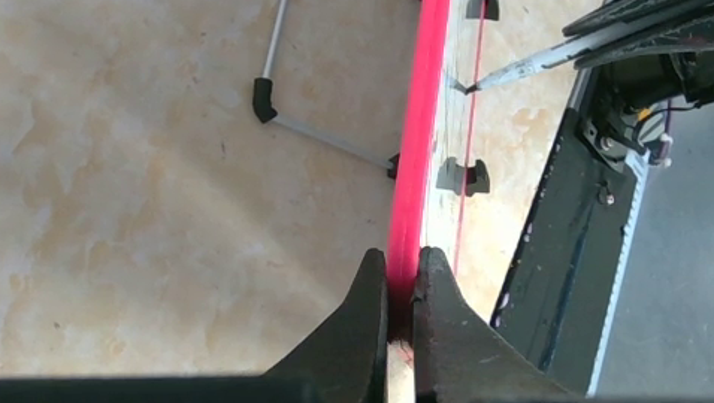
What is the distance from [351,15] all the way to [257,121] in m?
0.113

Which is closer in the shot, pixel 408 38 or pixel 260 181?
pixel 260 181

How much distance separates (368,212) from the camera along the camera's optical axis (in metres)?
0.417

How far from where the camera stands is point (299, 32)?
0.407m

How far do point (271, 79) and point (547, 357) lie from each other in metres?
0.299

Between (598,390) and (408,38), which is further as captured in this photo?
(408,38)

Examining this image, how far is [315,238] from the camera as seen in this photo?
0.389m

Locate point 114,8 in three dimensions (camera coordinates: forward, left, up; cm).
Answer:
(33.8, 12.4, 10.0)

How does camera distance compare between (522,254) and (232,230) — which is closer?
(232,230)

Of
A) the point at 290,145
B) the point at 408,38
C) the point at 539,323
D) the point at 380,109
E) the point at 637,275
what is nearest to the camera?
the point at 290,145

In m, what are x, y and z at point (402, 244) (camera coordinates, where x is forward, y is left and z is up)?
(0.126, -0.009, -0.008)

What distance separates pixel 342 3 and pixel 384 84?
61 millimetres

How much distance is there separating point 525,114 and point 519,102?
1.1 cm

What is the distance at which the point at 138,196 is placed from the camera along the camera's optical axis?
1.081 feet

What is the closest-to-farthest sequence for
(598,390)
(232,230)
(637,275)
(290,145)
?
(598,390)
(232,230)
(290,145)
(637,275)

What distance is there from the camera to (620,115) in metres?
0.610

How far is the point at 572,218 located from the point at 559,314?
0.087 m

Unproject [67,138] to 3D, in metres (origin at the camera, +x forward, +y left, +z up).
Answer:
(0.314, 0.136, 0.030)

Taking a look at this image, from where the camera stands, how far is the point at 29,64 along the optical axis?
30.8cm

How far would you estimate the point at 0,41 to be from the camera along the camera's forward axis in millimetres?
303

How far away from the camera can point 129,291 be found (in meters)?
0.319

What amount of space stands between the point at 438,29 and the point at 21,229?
0.769 feet

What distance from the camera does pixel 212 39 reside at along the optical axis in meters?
0.369
